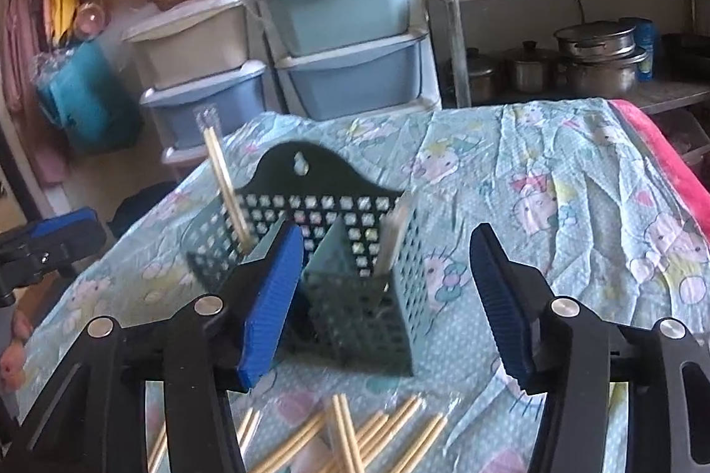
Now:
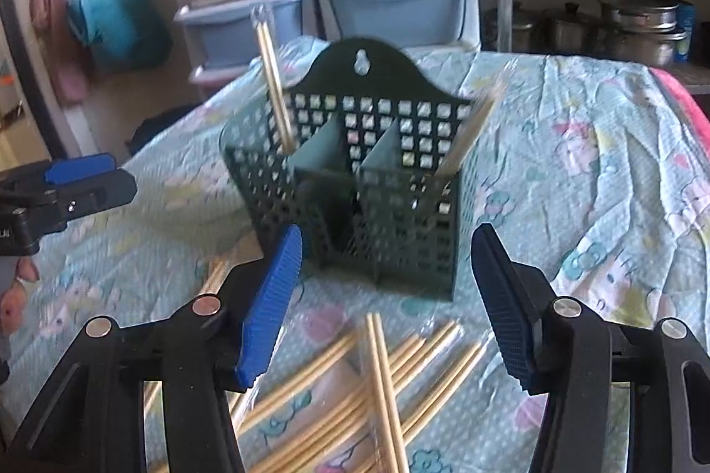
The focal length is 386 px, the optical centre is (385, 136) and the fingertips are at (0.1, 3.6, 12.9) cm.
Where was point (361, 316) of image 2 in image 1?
[329, 397]
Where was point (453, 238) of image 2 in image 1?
[401, 326]
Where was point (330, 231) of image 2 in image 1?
[294, 321]
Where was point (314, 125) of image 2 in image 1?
[268, 221]
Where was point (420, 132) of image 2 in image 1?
[364, 224]
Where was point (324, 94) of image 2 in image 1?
[272, 194]
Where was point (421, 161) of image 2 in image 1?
[369, 249]
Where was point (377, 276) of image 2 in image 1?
[341, 359]
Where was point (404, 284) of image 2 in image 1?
[367, 364]
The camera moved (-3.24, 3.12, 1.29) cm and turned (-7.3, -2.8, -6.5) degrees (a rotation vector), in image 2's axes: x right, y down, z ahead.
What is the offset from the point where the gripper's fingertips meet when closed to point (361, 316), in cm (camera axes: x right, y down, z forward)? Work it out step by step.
In image 1: (329, 397)
Lens distortion: too large to triangulate
Estimated depth ≈ 25.1 cm
Right of the camera ≈ -1.7 cm
Down from the camera ≈ 12.7 cm
From the fingertips = (right, down, depth) − fingertips = (-1.7, 12.7, 25.1) − (0.1, 3.6, 12.9) = (-1.8, 9.1, 12.2) cm
If I closed now, would that point be between the fingertips? no
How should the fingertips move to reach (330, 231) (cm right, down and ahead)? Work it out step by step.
In image 1: (294, 321)
Lens distortion: too large to triangulate
Estimated depth ≈ 27.4 cm
Right of the camera ≈ -4.0 cm
Down from the camera ≈ 6.9 cm
From the fingertips = (right, down, depth) − fingertips = (-4.0, 6.9, 27.4) − (0.1, 3.6, 12.9) = (-4.1, 3.3, 14.5) cm
If I closed now, would that point be between the fingertips? no
